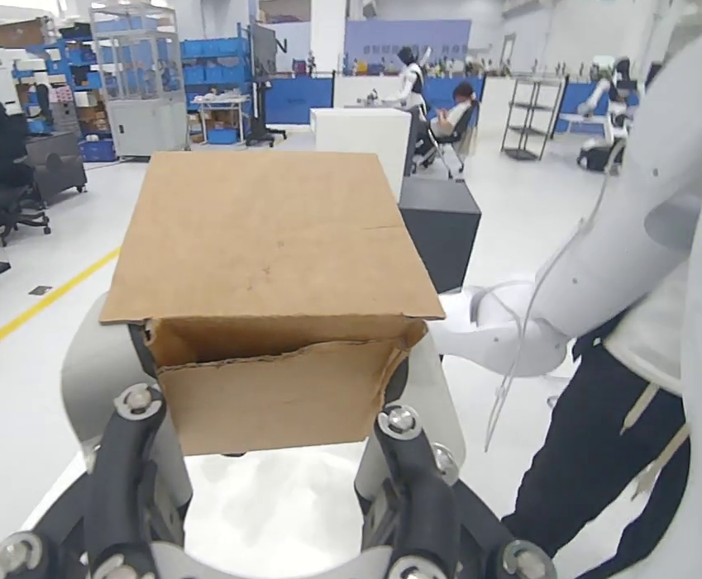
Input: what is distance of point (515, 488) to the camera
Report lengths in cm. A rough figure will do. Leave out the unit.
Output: 146
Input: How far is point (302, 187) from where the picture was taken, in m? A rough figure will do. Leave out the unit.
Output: 0.13
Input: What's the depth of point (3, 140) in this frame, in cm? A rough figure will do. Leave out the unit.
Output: 313
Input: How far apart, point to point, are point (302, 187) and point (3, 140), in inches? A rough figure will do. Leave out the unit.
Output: 180
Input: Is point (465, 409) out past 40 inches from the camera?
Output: yep
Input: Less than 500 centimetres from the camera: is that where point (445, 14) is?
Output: nope
